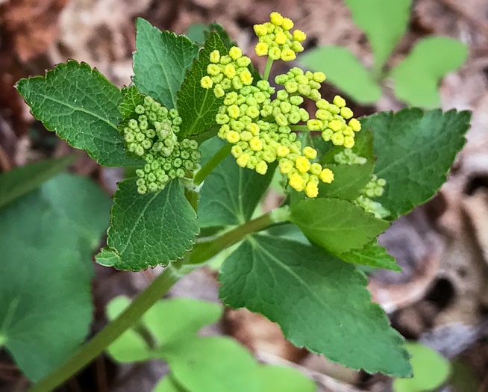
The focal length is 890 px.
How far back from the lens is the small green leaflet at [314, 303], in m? 0.199 m
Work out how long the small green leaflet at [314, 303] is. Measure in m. 0.047 m
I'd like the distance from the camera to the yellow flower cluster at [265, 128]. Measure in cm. 16.6 cm
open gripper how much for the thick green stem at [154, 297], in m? 0.003 m
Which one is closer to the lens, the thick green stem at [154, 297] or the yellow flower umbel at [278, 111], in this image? The yellow flower umbel
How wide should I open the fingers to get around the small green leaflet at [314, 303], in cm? 2.1 cm
